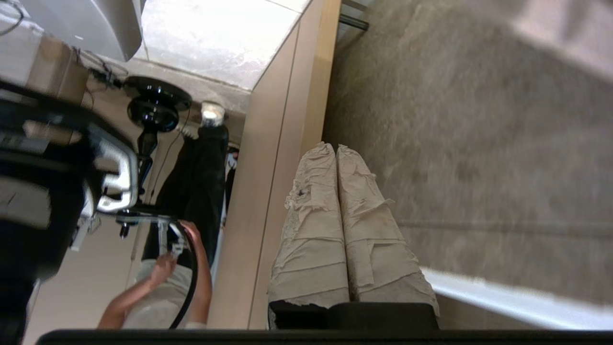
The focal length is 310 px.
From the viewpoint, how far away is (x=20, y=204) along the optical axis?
201 mm

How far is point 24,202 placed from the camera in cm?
20.2

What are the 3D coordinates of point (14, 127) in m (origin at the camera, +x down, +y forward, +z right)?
(-0.031, 0.206, -0.198)

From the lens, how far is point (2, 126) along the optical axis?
0.669 ft

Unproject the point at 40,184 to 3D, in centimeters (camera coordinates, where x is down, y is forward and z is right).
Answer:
(0.7, 21.2, -18.6)

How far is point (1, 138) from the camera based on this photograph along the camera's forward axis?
20.4 cm

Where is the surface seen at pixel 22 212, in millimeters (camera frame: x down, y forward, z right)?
(25, 201, -188)

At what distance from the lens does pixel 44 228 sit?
20.7 cm

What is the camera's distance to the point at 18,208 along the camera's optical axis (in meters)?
0.199

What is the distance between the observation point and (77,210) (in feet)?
0.758

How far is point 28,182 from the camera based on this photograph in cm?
20.7

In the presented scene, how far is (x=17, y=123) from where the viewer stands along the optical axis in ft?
0.672
